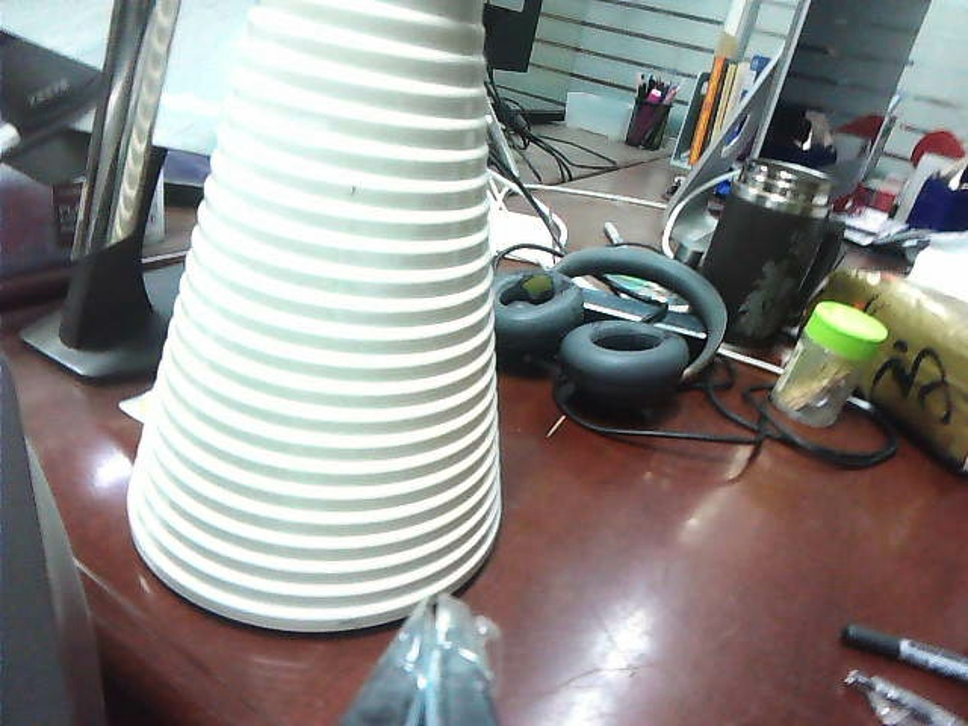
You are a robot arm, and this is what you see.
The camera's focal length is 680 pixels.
**Could you tell me how far to the left or right the black pen seen at [908, 652] is from the fingers?**
7.5 in right

**How much reach is still needed along the approach axis to get level with the black pen seen at [908, 652]?**
5.7 in

**Is the target, the silver pen seen at [900, 701], left or right of where the fingers are?**
Right

**How far is the big white ribbed cone seen at [335, 335] in front of your fingers, counting only the direction they point?**
5.8 in

**State whether the big white ribbed cone seen at [335, 335] appears left or right of the gripper.**
Left

**From the tips of the fingers, how far forward along the approach axis is the silver pen seen at [900, 701]?**
4.8 in

**Gripper frame: the silver pen seen at [900, 701]'s up/down offset from the tool axis?**
7.3 in down

